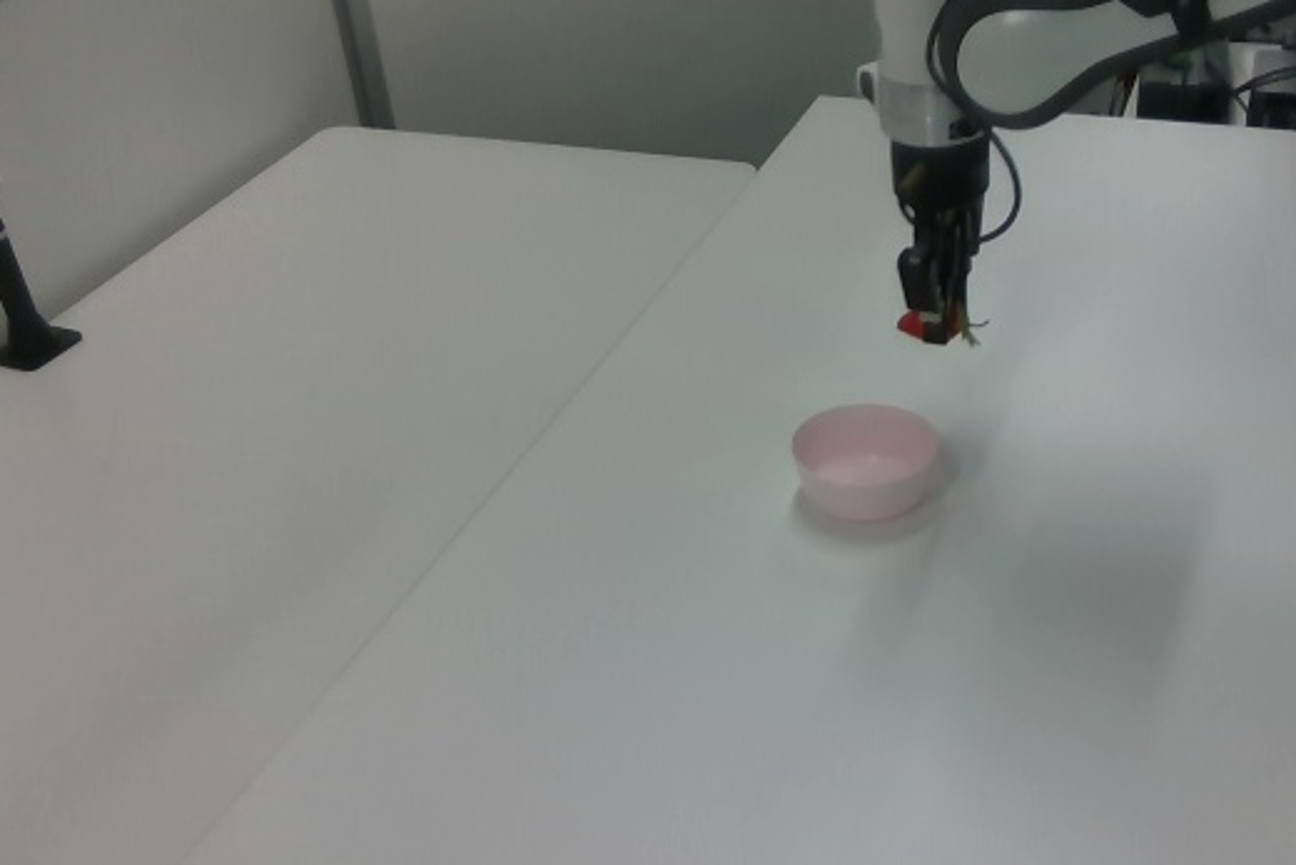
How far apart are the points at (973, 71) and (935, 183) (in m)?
0.172
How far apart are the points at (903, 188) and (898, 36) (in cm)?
12.2
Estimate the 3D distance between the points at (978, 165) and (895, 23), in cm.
13.0
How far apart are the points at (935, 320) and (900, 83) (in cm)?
20.2
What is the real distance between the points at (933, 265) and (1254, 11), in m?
0.313
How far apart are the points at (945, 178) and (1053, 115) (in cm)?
15.8
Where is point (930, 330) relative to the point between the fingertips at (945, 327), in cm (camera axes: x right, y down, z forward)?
-1.7, 0.6, -3.4
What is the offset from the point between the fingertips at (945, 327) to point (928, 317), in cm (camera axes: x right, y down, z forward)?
-2.0, -0.3, -3.9
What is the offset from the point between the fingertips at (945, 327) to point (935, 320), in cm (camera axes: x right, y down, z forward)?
-1.4, -0.1, -4.2
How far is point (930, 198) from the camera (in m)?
1.144
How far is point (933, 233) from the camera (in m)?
1.158
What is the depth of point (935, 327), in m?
1.219
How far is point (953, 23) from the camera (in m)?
0.975
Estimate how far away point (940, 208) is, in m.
1.147
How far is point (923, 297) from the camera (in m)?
1.191
